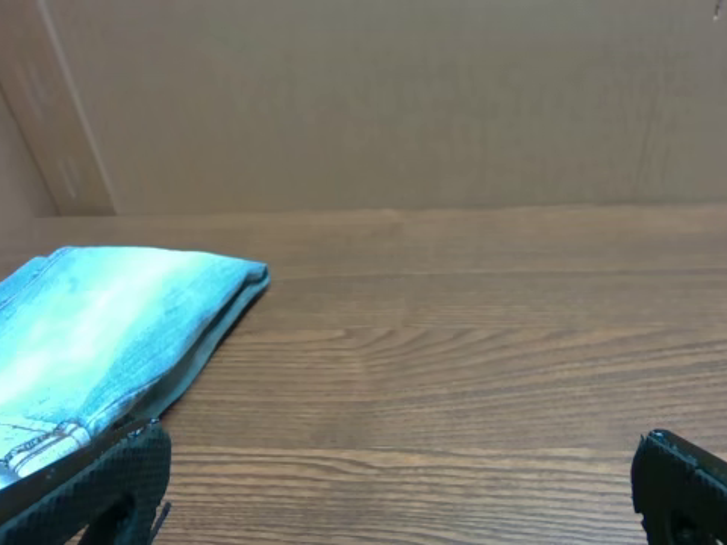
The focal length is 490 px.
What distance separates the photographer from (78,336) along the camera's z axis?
1.191ft

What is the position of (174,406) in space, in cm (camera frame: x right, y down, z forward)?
(-13.0, 9.3, 35.2)

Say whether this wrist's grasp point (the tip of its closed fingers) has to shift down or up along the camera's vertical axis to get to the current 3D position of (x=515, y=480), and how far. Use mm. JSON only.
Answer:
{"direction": "down", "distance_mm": 83}

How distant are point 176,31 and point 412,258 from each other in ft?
1.189

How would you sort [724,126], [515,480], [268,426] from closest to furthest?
[515,480] → [268,426] → [724,126]

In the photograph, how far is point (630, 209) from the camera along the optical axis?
0.543 m

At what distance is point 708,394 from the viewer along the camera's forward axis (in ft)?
0.986

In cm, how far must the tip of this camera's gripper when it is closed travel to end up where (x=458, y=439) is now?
22.0

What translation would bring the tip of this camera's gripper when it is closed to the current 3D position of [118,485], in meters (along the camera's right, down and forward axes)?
(-0.047, 0.001, -0.012)

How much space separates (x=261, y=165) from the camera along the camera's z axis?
62.4 centimetres

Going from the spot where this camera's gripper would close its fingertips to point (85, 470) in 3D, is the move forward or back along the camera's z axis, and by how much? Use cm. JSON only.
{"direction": "back", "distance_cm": 2.0}

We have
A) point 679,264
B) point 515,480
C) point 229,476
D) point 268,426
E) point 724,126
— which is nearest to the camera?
point 515,480

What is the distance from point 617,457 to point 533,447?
0.154 feet

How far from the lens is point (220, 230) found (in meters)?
0.608

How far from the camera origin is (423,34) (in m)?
0.518

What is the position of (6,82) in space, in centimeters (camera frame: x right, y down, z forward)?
(-42.2, -22.6, 61.9)

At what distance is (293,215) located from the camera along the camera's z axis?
624mm

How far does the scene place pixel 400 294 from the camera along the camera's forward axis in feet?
1.458

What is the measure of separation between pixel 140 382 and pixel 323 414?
113 millimetres

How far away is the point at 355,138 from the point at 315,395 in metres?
0.346

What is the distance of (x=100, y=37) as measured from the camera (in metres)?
0.573

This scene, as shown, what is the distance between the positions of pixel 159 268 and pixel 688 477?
423 millimetres

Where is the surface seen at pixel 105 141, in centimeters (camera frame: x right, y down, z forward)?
(-32.0, -16.3, 63.9)

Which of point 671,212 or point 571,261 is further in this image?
point 671,212

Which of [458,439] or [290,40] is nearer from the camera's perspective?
[458,439]

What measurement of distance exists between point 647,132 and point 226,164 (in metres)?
0.503

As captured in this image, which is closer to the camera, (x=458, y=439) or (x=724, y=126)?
(x=458, y=439)
